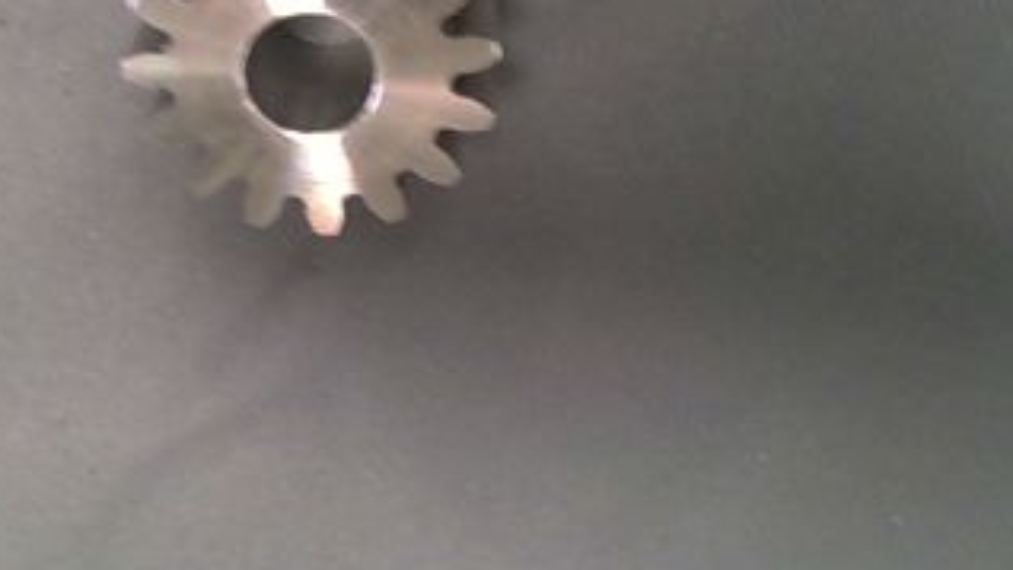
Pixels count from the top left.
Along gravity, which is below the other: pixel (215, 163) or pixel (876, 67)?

pixel (876, 67)

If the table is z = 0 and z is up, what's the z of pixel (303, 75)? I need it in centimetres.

1.8

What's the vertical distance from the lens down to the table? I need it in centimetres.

14.8

